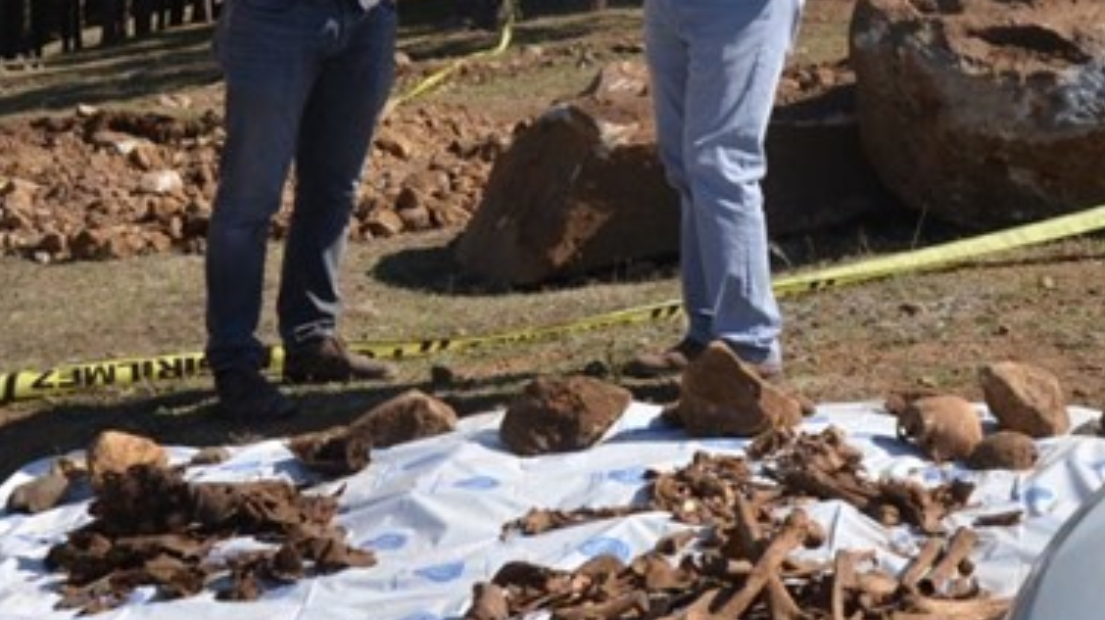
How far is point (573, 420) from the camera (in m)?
5.953
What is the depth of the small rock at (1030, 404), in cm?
589.5
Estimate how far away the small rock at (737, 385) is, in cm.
594.9
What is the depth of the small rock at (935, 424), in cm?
571.9
